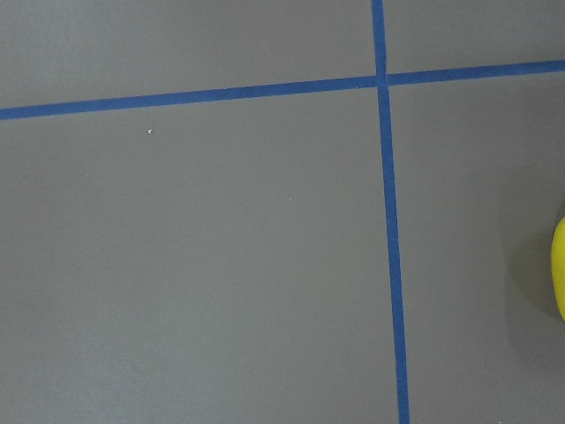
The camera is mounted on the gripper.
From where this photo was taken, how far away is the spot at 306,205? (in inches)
15.2 in or so.
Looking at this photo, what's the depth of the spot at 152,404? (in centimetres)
It's about 39.2 cm away.
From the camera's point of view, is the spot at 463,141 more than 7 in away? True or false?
True
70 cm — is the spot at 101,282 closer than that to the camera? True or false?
True
